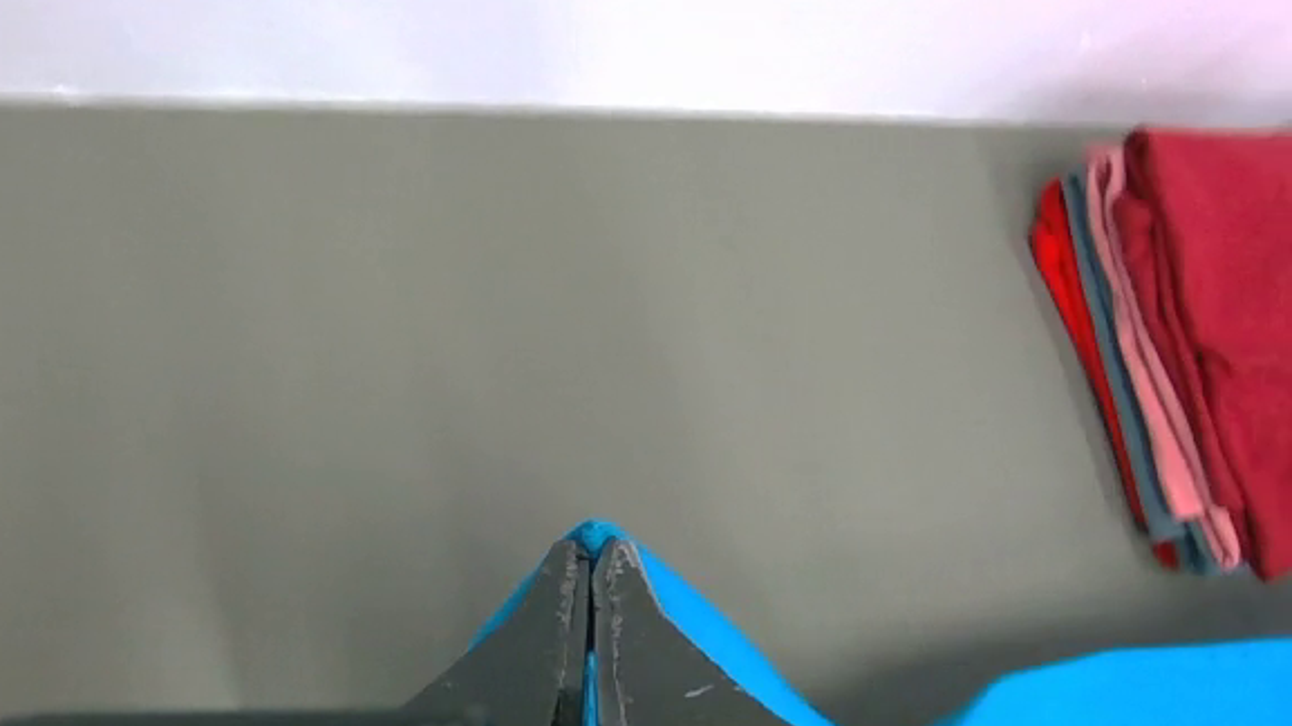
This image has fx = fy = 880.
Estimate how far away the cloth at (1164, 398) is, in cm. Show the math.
Physical size ≈ 21.0 cm
Edges: (1091, 155), (1212, 556)
Apparent size = √((1212 - 1091)² + (556 - 155)²) = 419 px
Depth = focal length · physical size / apparent size = 880 · 21.0 / 419 = 44.1 cm
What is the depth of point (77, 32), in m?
0.265
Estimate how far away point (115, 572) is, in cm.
25.8
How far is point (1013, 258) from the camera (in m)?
0.462
